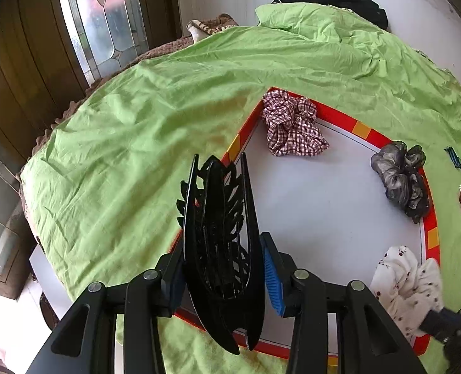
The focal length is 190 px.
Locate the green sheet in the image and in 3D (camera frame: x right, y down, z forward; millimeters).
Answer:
(132, 134), at (-114, -62, 199)

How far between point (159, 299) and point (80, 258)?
0.132 m

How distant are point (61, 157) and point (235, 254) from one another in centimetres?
27.1

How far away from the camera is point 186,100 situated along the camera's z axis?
0.234 meters

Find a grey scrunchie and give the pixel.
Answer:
(403,178)

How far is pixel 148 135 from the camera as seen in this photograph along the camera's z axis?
0.637ft

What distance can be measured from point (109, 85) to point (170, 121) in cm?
20.5

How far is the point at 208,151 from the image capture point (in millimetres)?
192

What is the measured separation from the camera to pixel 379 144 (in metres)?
0.208

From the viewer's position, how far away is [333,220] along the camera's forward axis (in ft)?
0.517

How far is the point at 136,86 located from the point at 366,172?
357 millimetres

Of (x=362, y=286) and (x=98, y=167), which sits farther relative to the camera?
(x=98, y=167)

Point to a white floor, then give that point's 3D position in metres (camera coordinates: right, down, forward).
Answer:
[305,204], at (0.068, 0.016, 0.165)

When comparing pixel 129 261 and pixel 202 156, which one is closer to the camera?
pixel 129 261

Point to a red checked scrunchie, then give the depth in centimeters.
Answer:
(293, 125), 18.5 centimeters

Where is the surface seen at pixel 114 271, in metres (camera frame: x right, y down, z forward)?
(-0.095, 0.069, 0.127)

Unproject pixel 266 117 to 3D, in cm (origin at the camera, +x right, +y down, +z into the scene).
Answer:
(3.7, -7.0, 18.5)

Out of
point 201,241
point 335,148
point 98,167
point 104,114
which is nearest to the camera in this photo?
point 201,241

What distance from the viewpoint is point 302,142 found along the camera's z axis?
18.3cm

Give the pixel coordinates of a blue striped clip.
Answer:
(460, 163)

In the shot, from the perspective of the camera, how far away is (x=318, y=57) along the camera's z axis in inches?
13.41

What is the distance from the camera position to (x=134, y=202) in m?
0.157
